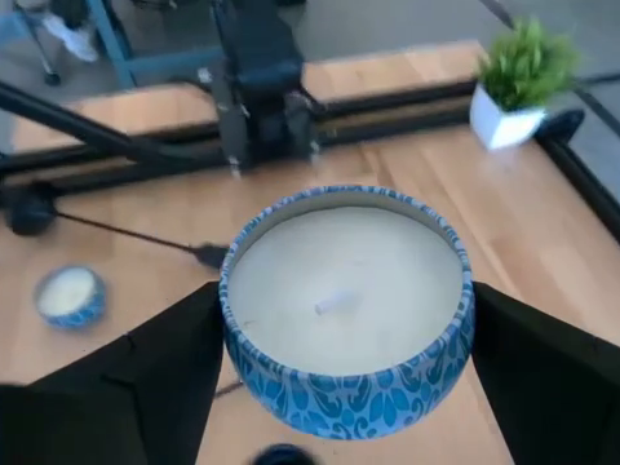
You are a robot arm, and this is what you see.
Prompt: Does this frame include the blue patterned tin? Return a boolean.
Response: True

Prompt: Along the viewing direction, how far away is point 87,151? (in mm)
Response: 538

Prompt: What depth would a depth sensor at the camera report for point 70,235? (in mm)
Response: 490

